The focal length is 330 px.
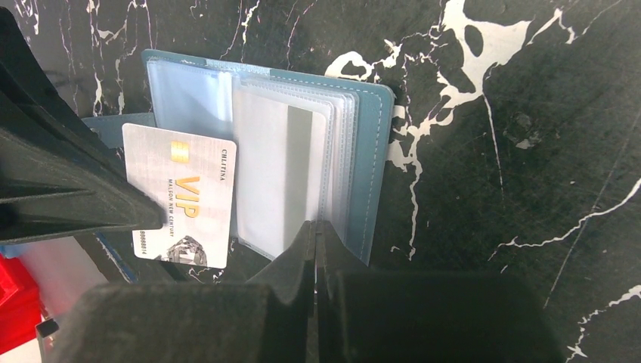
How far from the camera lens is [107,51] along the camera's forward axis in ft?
0.77

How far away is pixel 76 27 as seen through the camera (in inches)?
9.83

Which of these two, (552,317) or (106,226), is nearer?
(552,317)

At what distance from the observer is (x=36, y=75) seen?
158mm

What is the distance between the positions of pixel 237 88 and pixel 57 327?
0.77m

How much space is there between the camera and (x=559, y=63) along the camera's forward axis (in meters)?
0.10

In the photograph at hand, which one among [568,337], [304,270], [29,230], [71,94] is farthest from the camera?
[71,94]

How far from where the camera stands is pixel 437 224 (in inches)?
5.18

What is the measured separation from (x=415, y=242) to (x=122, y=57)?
0.749 feet

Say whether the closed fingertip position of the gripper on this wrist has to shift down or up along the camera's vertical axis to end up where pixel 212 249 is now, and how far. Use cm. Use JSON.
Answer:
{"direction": "down", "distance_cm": 1.9}

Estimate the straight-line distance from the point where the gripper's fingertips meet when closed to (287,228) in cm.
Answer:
2.2

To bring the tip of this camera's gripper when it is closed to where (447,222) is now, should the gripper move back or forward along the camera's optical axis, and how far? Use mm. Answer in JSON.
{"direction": "back", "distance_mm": 20}

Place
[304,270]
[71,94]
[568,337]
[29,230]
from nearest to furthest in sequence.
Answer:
[304,270]
[568,337]
[29,230]
[71,94]

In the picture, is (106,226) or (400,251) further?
(106,226)

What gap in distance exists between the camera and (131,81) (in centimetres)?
22.7

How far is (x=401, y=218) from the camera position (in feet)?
0.46

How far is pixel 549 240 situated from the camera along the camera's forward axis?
0.11 m

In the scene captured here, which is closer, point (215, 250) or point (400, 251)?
point (400, 251)

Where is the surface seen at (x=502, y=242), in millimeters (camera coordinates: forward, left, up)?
(119, -66, -21)

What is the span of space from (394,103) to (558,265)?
0.08 meters

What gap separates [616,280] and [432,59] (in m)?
0.09

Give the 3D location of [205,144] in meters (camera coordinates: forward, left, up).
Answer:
(0.164, 0.058, 0.020)

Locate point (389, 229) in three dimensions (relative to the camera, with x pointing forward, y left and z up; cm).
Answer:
(14.5, -3.0, -2.0)

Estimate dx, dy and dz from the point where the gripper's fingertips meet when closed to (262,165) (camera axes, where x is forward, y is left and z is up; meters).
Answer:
(0.012, 0.027, 0.029)

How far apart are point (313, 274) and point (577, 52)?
0.10 m

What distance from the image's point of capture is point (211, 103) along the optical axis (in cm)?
17.2

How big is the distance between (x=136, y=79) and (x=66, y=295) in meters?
0.49
